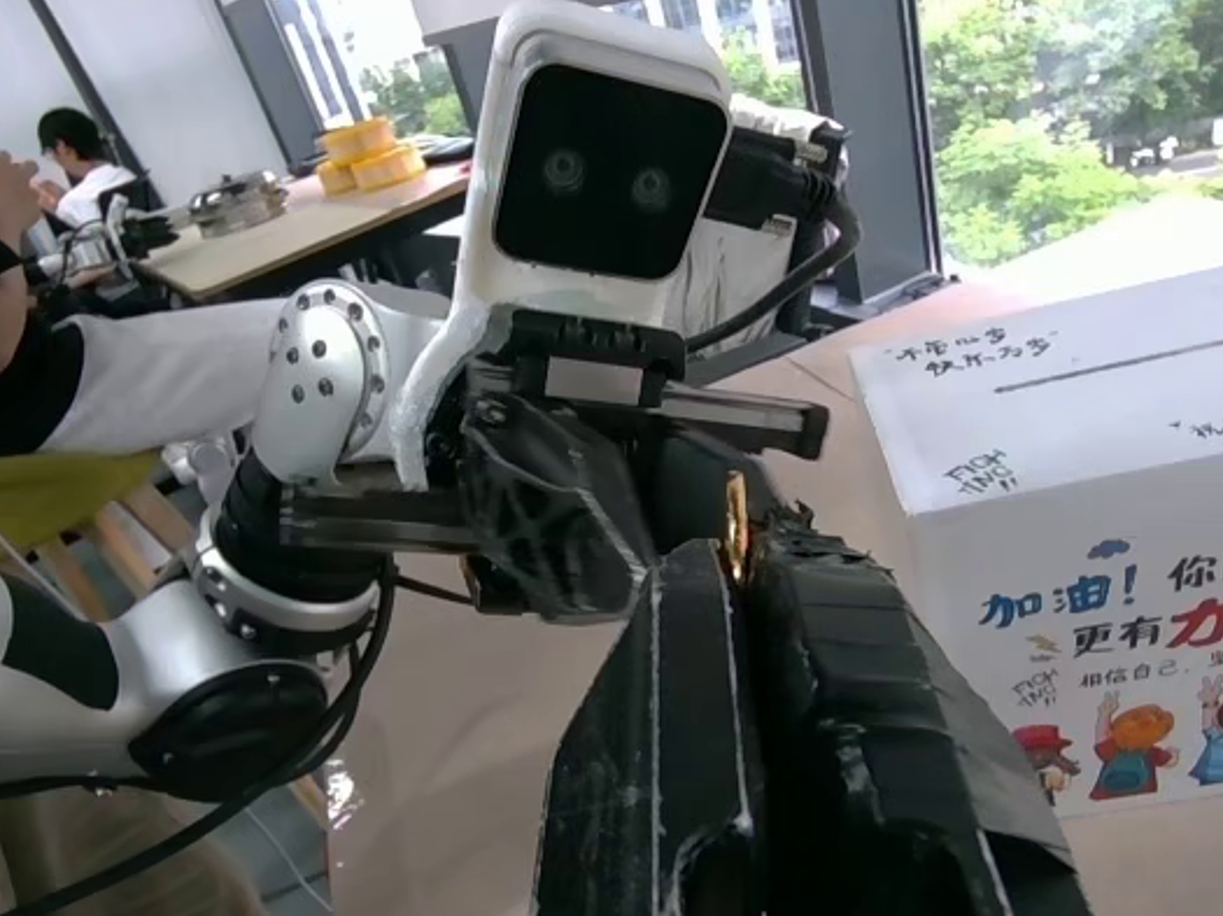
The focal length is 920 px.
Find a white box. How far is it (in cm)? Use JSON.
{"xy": [1147, 476], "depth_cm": 27.0}
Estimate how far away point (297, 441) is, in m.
0.285
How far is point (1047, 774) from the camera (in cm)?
32.4
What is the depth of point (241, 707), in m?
0.320
